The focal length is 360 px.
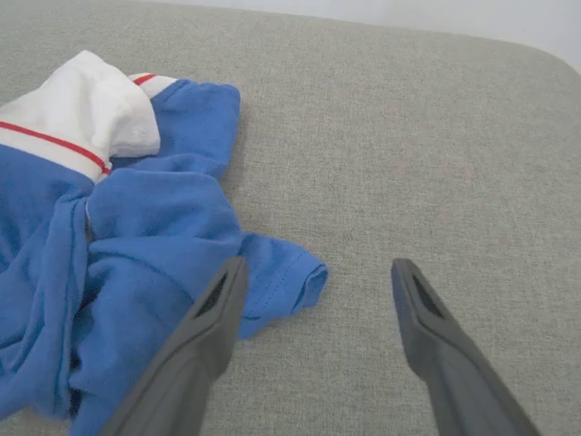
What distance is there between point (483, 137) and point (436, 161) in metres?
0.06

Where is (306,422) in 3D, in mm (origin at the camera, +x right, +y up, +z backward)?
(8, -103, -180)

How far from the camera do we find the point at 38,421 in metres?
0.18

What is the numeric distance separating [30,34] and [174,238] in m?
0.33

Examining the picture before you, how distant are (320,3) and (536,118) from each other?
1.211ft

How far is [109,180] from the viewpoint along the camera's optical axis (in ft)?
0.55

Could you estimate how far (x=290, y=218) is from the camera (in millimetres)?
234

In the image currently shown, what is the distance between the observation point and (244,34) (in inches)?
14.51

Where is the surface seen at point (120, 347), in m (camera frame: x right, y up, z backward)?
(-0.066, -0.050, -0.144)

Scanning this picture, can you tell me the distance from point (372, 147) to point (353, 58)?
128mm

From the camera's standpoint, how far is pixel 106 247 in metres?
0.16

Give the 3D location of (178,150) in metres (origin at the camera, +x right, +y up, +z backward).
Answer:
(-0.073, 0.044, -0.242)

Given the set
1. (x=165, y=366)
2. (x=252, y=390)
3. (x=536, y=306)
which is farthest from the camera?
(x=536, y=306)

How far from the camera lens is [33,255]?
0.17 meters

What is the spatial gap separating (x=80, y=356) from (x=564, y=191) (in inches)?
12.91

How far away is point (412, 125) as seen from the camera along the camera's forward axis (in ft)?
0.95

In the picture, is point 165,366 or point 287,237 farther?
point 287,237

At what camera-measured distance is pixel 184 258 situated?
16.2 cm

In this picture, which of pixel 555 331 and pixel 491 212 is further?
pixel 491 212

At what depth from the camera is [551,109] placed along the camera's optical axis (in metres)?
0.33

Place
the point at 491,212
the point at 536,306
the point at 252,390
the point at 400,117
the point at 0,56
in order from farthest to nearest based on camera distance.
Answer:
the point at 0,56
the point at 400,117
the point at 491,212
the point at 536,306
the point at 252,390

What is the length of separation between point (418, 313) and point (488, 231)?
7.36 inches
